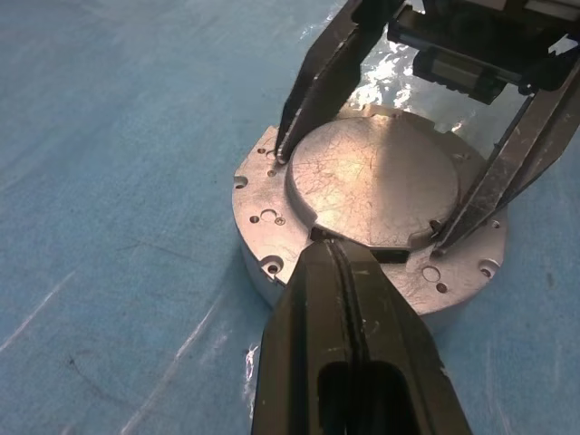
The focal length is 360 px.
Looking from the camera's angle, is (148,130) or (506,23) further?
(148,130)

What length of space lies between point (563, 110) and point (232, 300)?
114 millimetres

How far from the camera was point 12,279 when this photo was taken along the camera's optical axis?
123mm

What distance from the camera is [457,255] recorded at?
10.3 cm

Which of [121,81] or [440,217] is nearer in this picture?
[440,217]

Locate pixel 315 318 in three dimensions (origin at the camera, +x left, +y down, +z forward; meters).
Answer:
(-0.004, 0.018, 0.064)

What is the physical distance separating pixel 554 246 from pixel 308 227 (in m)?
0.10

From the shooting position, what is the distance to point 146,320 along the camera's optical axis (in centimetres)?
11.6

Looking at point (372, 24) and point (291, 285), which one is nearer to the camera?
point (291, 285)

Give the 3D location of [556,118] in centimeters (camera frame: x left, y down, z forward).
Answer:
(-7.3, -2.8, 9.7)

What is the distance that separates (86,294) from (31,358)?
2.3 cm

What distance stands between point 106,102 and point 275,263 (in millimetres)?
142

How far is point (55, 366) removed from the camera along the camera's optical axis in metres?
0.11

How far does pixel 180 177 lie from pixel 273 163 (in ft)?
0.17

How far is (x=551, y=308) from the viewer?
12.2 cm

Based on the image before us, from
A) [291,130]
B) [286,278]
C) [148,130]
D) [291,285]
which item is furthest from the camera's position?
[148,130]

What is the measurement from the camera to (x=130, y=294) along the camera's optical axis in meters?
0.12

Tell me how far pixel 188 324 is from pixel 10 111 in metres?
0.15

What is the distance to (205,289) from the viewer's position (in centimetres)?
12.4

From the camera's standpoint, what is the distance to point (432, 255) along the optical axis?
10.3 cm

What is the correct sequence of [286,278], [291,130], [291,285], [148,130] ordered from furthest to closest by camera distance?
[148,130] > [291,130] > [286,278] > [291,285]

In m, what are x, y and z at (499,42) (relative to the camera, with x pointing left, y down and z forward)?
(-0.069, -0.059, 0.116)

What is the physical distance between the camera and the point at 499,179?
101 mm
